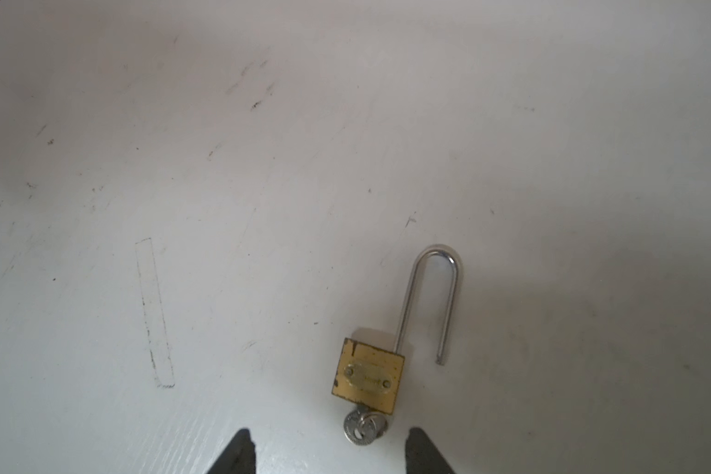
The side offset from the fingertips to the brass padlock at (370, 367) works out to 20 mm to the right.
The forward offset of the brass padlock at (370, 367) from the gripper's fingertips along the approach axis is 49 mm.
